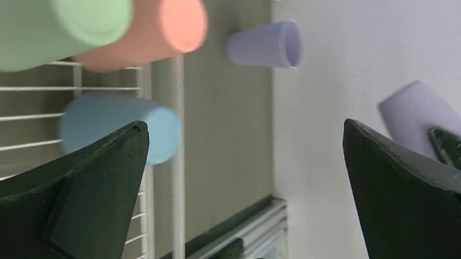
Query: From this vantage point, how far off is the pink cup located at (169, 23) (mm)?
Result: Approximately 284 millimeters.
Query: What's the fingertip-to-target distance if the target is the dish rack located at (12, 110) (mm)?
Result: Approximately 300 millimeters.
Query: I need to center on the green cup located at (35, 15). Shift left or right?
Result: Left.
